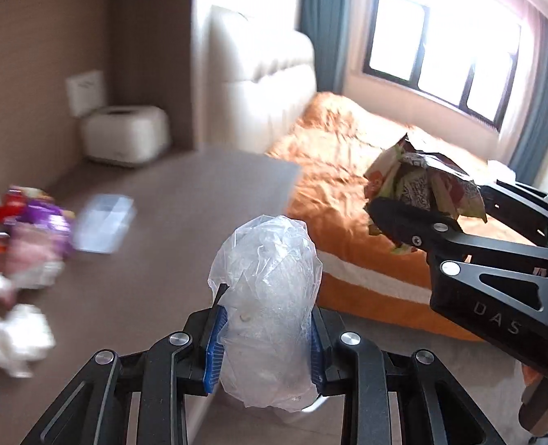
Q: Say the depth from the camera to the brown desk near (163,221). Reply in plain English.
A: From where the picture was taken, the brown desk near (163,221) is about 12.0 inches away.
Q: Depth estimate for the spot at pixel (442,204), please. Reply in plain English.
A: The z-distance from the camera to the spot at pixel (442,204) is 4.4 inches.
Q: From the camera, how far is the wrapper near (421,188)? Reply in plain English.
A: The camera's distance to the wrapper near (421,188) comes out to 4.5 inches.
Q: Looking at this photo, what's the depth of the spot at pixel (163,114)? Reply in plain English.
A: The spot at pixel (163,114) has a depth from the camera of 16.3 inches.
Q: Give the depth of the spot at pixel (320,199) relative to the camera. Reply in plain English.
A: The camera depth at the spot at pixel (320,199) is 32.9 inches.
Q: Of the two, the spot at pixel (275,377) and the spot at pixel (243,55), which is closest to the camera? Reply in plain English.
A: Comparing the spot at pixel (275,377) and the spot at pixel (243,55), the smaller distance from the camera belongs to the spot at pixel (275,377).
